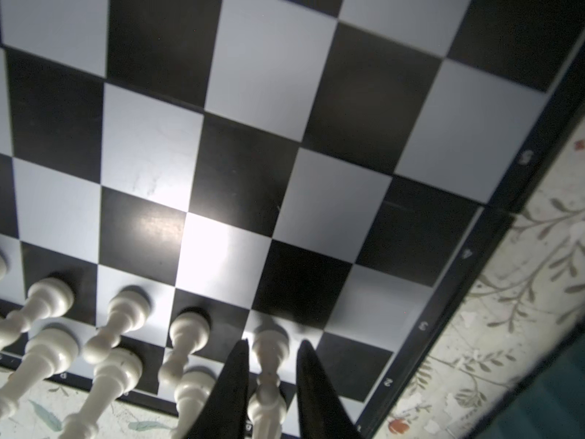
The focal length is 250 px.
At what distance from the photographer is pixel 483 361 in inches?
5.22

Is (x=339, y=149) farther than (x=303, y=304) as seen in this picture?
No

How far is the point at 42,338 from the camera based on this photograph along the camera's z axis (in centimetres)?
10.0

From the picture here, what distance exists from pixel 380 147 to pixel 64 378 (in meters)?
0.176

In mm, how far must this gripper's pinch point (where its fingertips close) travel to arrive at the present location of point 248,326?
15

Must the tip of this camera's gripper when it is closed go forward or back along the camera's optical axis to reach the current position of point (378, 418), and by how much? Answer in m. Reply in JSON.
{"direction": "forward", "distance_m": 0.028}

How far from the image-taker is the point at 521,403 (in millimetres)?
130

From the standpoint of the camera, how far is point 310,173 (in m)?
0.082

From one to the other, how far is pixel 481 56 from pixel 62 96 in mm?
126

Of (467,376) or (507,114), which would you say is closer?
(507,114)

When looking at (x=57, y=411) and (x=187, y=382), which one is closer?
(x=187, y=382)

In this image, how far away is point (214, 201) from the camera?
85mm

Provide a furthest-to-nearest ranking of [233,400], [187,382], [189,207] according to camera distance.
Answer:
[187,382], [189,207], [233,400]

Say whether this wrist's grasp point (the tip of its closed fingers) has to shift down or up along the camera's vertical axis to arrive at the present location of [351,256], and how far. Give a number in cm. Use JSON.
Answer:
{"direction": "up", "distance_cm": 3.6}

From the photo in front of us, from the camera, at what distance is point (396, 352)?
10.9 cm

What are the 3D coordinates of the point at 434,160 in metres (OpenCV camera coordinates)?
(0.045, -0.018, 0.082)

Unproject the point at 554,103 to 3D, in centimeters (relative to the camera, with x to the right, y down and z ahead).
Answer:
(7.5, -3.2, 7.7)

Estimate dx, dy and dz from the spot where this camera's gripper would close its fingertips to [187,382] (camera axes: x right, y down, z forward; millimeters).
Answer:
(-39, 20, 14)

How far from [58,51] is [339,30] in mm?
84

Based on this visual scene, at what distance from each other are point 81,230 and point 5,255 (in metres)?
0.038

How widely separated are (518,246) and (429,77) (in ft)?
0.269

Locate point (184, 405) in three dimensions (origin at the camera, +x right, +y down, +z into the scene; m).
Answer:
(-0.047, 0.074, 0.103)

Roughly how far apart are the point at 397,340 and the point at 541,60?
98mm

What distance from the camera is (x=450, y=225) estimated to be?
0.294 feet

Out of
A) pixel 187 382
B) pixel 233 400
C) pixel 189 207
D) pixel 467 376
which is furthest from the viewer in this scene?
pixel 467 376

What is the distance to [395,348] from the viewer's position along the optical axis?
0.108m

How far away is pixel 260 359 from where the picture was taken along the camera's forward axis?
0.097 metres
